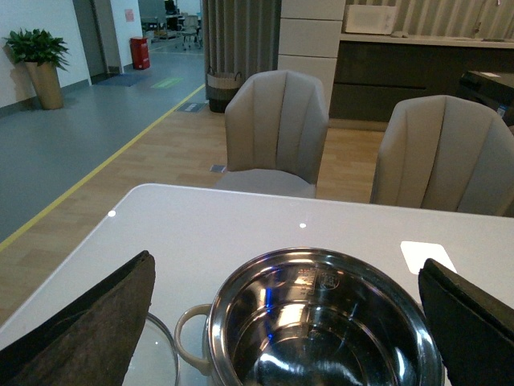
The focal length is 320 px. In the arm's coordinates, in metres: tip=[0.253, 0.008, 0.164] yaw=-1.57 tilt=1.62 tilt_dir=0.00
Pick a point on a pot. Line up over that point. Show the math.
Pot: pixel (300, 315)
Spot straight below the gripper: below the picture
Gap right in the picture: about 0.060 m
Gap up in the picture: about 0.234 m
Picture right, in the arm's axes = (cos(yaw), sin(yaw)) = (cos(-1.57), sin(-1.57)) = (0.001, -1.000)
Picture up, in the arm's axes = (-sin(yaw), cos(yaw)) = (1.000, 0.001)
Move = gap right * picture right + gap up * picture up = 0.060 * (0.001, -1.000) + 0.234 * (1.000, 0.001) = (0.234, -0.060) m
New position = tip + move = (0.253, 0.008) + (0.234, -0.060) = (0.487, -0.052) m
Distance to move = sqrt(0.234^2 + (-0.060)^2) = 0.242 m
Lined up before moving (within 0.02 m)? 0.242 >= 0.02, so no
